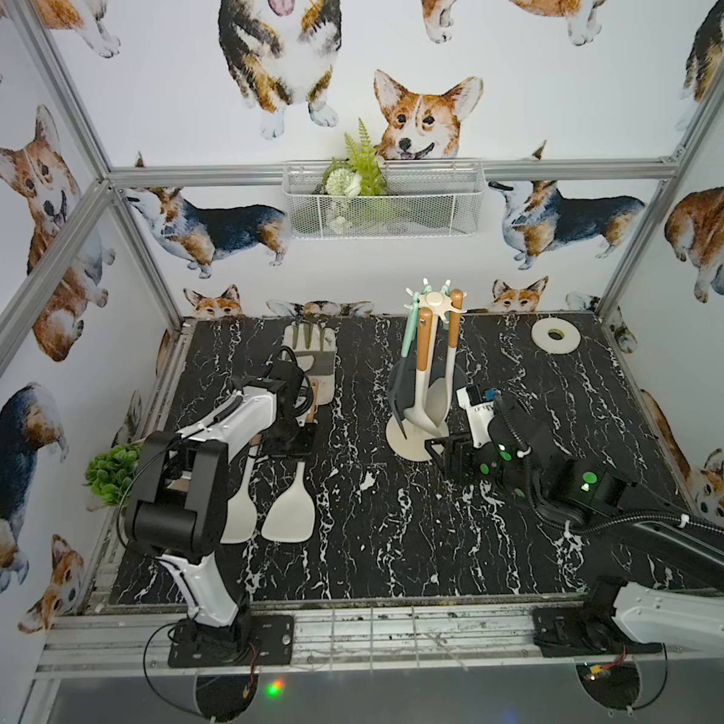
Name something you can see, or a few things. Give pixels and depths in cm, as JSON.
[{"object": "fern and white flower", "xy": [361, 174], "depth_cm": 83.1}, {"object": "white tape roll", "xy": [570, 341], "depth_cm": 118.2}]
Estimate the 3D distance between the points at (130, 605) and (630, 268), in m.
1.307
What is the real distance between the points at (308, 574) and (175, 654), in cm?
24.0
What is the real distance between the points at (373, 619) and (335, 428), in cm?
38.8
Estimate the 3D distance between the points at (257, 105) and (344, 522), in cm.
81.8
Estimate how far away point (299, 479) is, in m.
0.897
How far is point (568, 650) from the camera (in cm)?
73.3
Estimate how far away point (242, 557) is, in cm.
84.3
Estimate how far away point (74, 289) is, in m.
0.843
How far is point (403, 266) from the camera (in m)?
1.140
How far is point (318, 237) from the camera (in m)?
0.923
